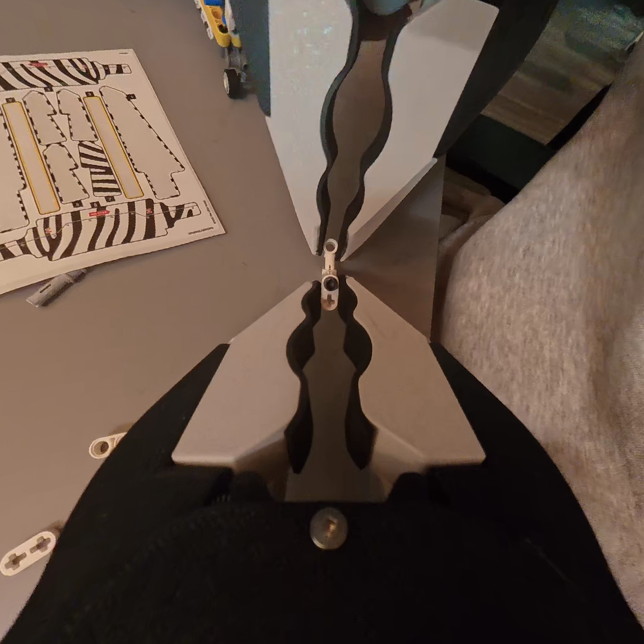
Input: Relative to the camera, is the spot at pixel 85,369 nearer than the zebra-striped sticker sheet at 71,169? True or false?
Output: True
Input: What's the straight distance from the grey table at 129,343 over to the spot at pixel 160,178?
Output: Measured in 3D, the distance from the grey table at 129,343 to the spot at pixel 160,178 is 3.6 in.
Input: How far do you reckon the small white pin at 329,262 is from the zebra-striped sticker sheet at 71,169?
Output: The actual distance between the small white pin at 329,262 and the zebra-striped sticker sheet at 71,169 is close to 5.5 in.
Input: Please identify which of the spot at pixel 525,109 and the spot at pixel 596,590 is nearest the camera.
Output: Of the spot at pixel 525,109 and the spot at pixel 596,590, the camera is closer to the spot at pixel 596,590.
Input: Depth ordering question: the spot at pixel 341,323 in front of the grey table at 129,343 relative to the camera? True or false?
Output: False
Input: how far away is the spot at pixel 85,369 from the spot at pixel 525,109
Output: Measured in 3D, the distance from the spot at pixel 525,109 to the spot at pixel 85,369 is 81.7 in.
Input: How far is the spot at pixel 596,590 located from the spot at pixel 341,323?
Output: Taking depth into account, the spot at pixel 596,590 and the spot at pixel 341,323 are 5.3 in apart.
